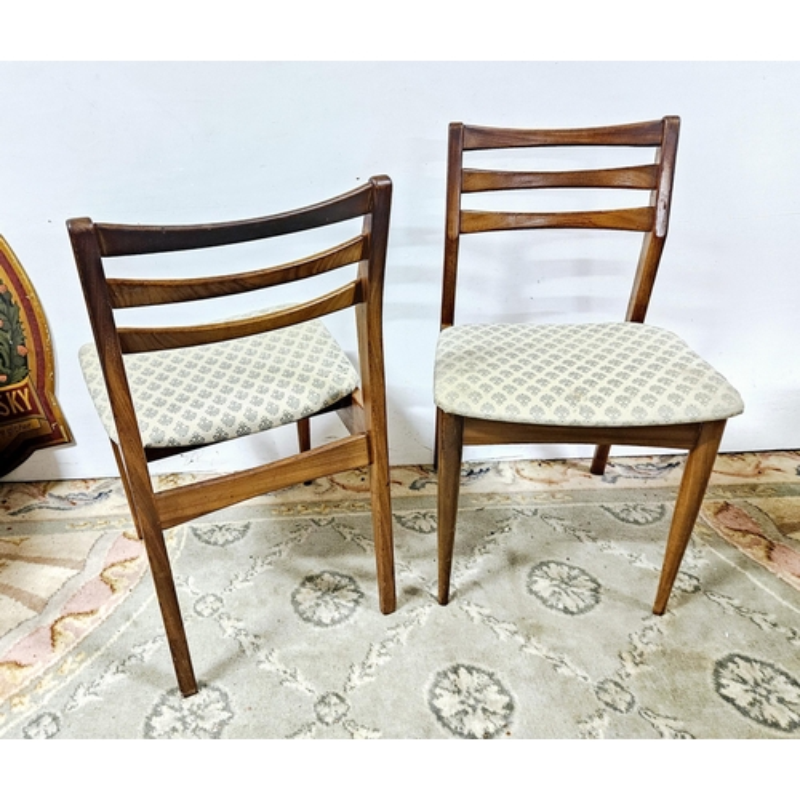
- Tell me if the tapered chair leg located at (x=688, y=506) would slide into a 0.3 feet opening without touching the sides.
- yes
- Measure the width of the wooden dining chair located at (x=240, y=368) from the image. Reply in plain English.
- The real-world width of the wooden dining chair located at (x=240, y=368) is close to 1.6 feet.
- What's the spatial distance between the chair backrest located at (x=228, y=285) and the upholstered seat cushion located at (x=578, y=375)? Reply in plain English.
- Between the chair backrest located at (x=228, y=285) and the upholstered seat cushion located at (x=578, y=375), the distance is 2.0 feet.
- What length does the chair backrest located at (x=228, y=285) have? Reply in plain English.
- Judging from the image, the chair backrest located at (x=228, y=285) is about 1.4 feet long.
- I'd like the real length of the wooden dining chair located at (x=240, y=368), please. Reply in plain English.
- Tip to tip, the wooden dining chair located at (x=240, y=368) measures about 2.5 feet.
